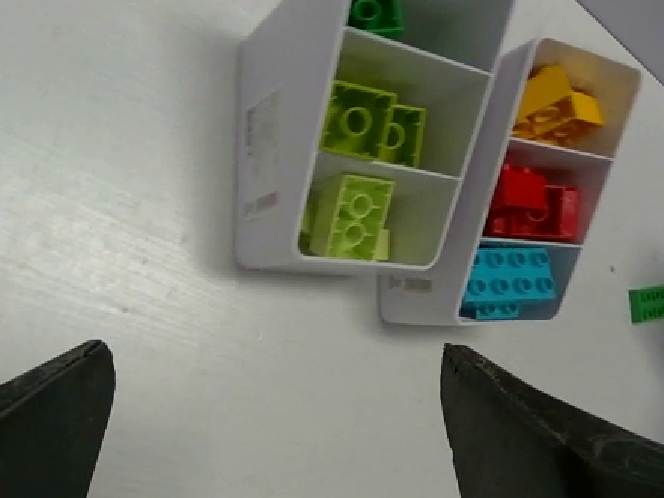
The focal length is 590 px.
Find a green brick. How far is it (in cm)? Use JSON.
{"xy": [359, 110], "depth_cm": 27.2}
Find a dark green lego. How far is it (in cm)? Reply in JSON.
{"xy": [375, 9], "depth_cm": 29.6}
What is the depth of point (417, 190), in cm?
33.5
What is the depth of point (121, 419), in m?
0.312
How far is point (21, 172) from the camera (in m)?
0.294
